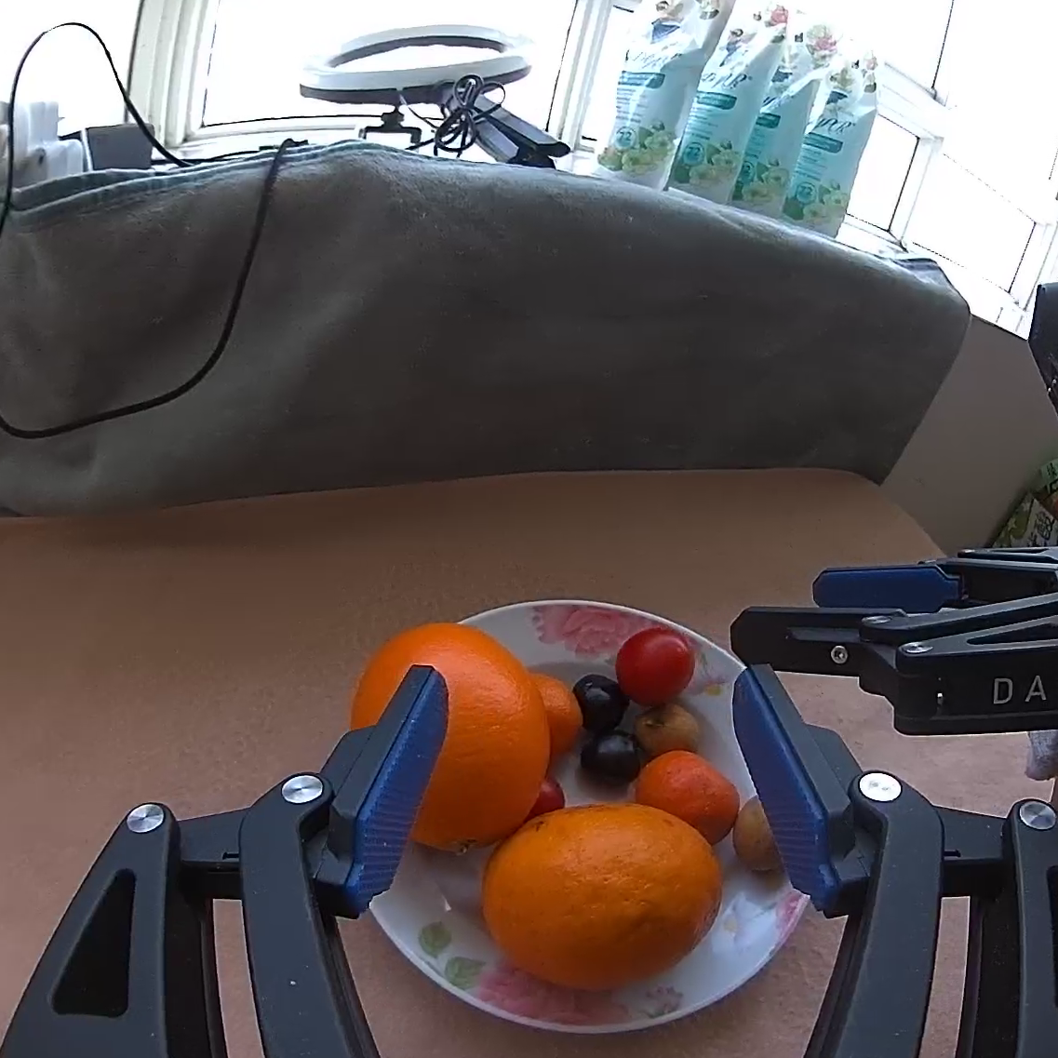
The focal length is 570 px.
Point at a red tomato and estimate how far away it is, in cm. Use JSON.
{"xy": [656, 662], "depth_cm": 22.4}
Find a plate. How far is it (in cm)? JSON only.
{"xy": [428, 910], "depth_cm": 15.1}
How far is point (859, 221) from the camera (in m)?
1.137
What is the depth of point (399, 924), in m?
0.140
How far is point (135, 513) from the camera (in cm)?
25.3
